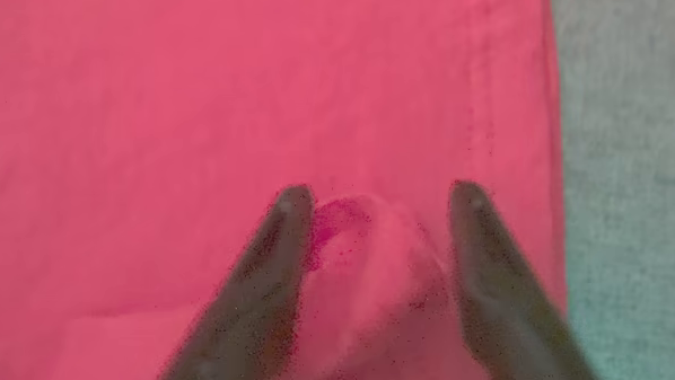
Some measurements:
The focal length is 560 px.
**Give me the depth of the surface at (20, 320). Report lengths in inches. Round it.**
6 inches.

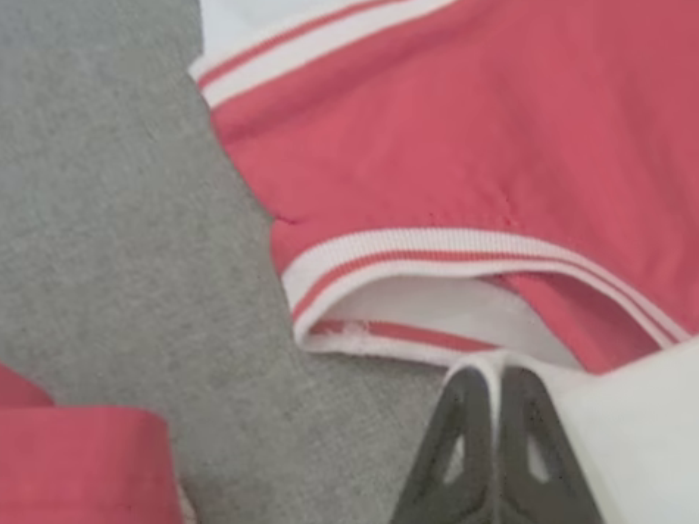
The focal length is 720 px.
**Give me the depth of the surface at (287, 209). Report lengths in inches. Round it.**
7 inches.

